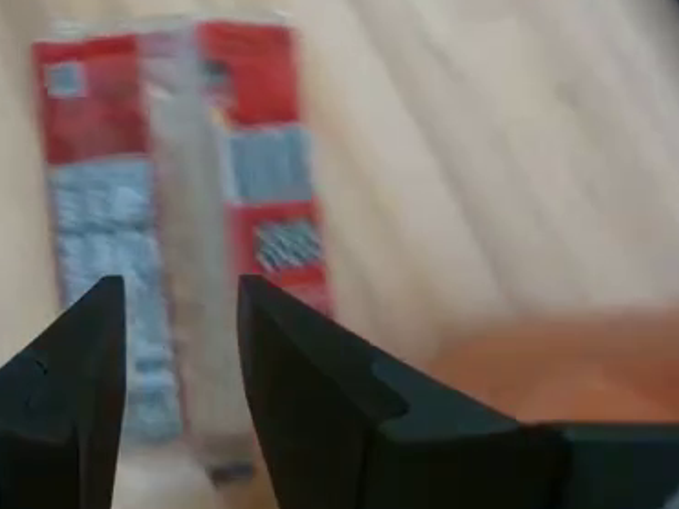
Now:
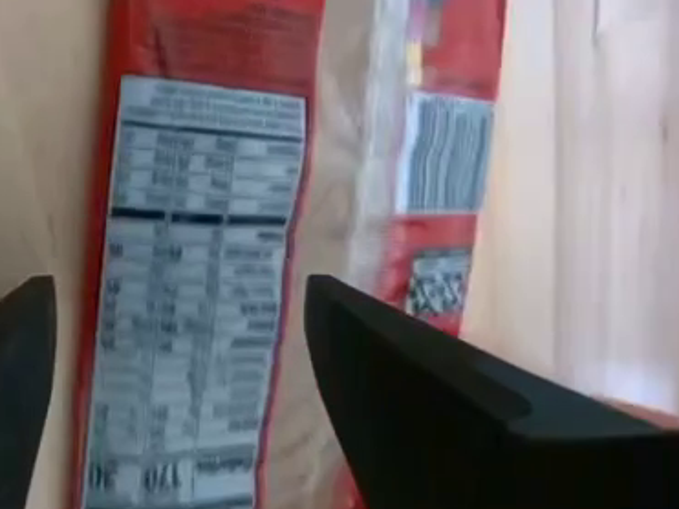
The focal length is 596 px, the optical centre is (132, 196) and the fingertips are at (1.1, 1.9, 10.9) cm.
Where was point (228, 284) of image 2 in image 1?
[126, 262]
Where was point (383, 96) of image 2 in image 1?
[197, 145]
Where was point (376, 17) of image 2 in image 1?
[181, 105]
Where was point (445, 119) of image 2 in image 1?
[255, 144]
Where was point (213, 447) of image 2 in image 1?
[142, 355]
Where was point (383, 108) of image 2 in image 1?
[199, 152]
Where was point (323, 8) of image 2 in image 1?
[144, 111]
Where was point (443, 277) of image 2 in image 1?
[291, 239]
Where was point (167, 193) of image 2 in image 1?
[82, 219]
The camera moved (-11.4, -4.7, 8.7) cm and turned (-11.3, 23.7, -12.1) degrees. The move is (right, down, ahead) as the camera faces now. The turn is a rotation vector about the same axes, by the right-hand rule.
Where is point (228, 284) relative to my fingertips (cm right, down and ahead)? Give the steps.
In image 1: (126, 262)
Lens distortion: small
With the camera's turn undone = (126, 262) rotated by (11.3, -23.7, 12.1) degrees = (-138, 113)
Disparity in x = -138 - 228 = -366 px
Pixels from centre = -138 - 132 = -270 px
Depth = (focal length · move right - pixels from centre · move ahead) / disparity = (596 · (-11.4) - (-270) · 8.7) / (-366) = (-6794.4 - (-2349)) / (-366) = -4445.4 / (-366) = 12.1 cm
Right of the camera = (x - centre x) · depth / focal length = (228 - 132) · 12.1 / 596 = 1.9 cm
Down from the camera = (y - centre y) · depth / focal length = (284 - 196) · 12.1 / 596 = 1.8 cm
Offset = (right, down, depth) - fingertips = (1.9, 1.8, 12.1) - (1.1, 1.9, 10.9) = (0.8, -0.1, 1.2) cm
If I closed now, would that point be between the fingertips? maybe
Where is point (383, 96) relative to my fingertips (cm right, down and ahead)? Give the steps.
In image 1: (197, 145)
Lens distortion: small
With the camera's turn undone = (197, 145) rotated by (11.3, -23.7, 12.1) degrees = (-33, 6)
Disparity in x = -33 - 383 = -416 px
Pixels from centre = -33 - 132 = -165 px
Depth = (focal length · move right - pixels from centre · move ahead) / disparity = (596 · (-11.4) - (-165) · 8.7) / (-416) = (-6794.4 - (-1435.5)) / (-416) = -5358.9 / (-416) = 12.9 cm
Right of the camera = (x - centre x) · depth / focal length = (383 - 132) · 12.9 / 596 = 5.4 cm
Down from the camera = (y - centre y) · depth / focal length = (96 - 196) · 12.9 / 596 = -2.2 cm
Offset = (right, down, depth) - fingertips = (5.4, -2.2, 12.9) - (1.1, 1.9, 10.9) = (4.3, -4.1, 2.0) cm
If I closed now, would that point be between the fingertips? no
